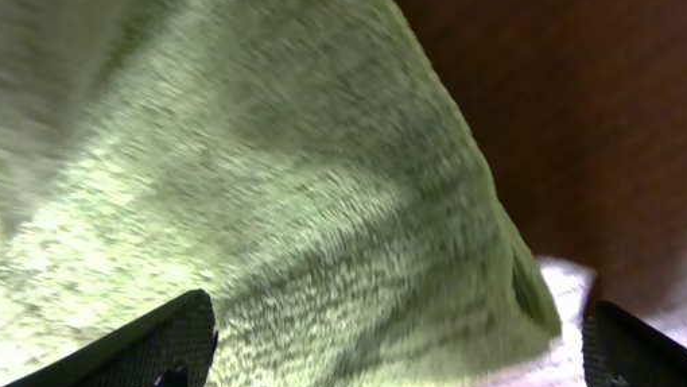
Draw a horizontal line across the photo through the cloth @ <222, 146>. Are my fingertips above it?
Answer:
No
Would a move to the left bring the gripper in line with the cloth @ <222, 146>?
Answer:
Yes
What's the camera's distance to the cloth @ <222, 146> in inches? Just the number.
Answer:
4
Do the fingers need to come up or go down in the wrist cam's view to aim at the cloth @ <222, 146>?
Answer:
up
